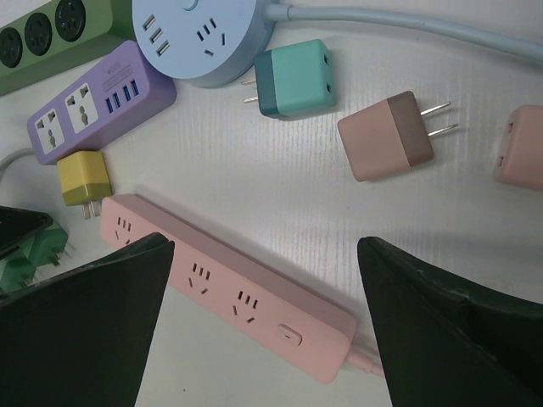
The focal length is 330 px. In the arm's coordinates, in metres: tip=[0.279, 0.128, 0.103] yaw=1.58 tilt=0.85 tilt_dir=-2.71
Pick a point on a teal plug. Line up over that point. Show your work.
Teal plug: at (294, 80)
Where the gripper would land: (323, 213)
Offset right in the picture ~ -0.012 m
Offset up in the picture ~ 0.086 m
Picture right, in the arm's axes = (cos(yaw), sin(yaw)) = (cos(1.58), sin(1.58)) = (-0.009, 1.000)
Picture up, in the arm's axes = (-sin(yaw), cos(yaw)) = (-1.000, -0.009)
Move = offset right * picture right + offset up * picture up = -0.012 * (-0.009, 1.000) + 0.086 * (-1.000, -0.009) = (-0.086, -0.013) m
Goal = tip + move = (0.279, 0.128) + (-0.086, -0.013) = (0.193, 0.115) m
Length of the move = sqrt((-0.086)**2 + (-0.013)**2) = 0.087 m
Lined up before the move (within 0.02 m)? 0.087 >= 0.02, so no
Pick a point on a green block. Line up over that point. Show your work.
Green block: at (108, 27)
Where the gripper would land: (323, 213)
Offset right in the picture ~ -0.172 m
Offset up in the picture ~ 0.144 m
Picture right, in the arm's axes = (cos(yaw), sin(yaw)) = (cos(1.58), sin(1.58)) = (-0.009, 1.000)
Picture up, in the arm's axes = (-sin(yaw), cos(yaw)) = (-1.000, -0.009)
Move = offset right * picture right + offset up * picture up = -0.172 * (-0.009, 1.000) + 0.144 * (-1.000, -0.009) = (-0.142, -0.173) m
Goal = tip + move = (0.279, 0.128) + (-0.142, -0.173) = (0.137, -0.045) m
Length of the move = sqrt((-0.142)**2 + (-0.173)**2) = 0.224 m
Lined up before the move (within 0.02 m)? 0.224 >= 0.02, so no
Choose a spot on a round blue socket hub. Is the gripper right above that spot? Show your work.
Round blue socket hub: at (202, 42)
Where the gripper would land: (323, 213)
Offset right in the picture ~ -0.080 m
Offset up in the picture ~ 0.118 m
Picture right, in the arm's axes = (cos(yaw), sin(yaw)) = (cos(1.58), sin(1.58)) = (-0.009, 1.000)
Picture up, in the arm's axes = (-sin(yaw), cos(yaw)) = (-1.000, -0.009)
Move = offset right * picture right + offset up * picture up = -0.080 * (-0.009, 1.000) + 0.118 * (-1.000, -0.009) = (-0.117, -0.081) m
Goal = tip + move = (0.279, 0.128) + (-0.117, -0.081) = (0.162, 0.047) m
Length of the move = sqrt((-0.117)**2 + (-0.081)**2) = 0.142 m
Lined up (within 0.02 m)? 0.142 >= 0.02, so no
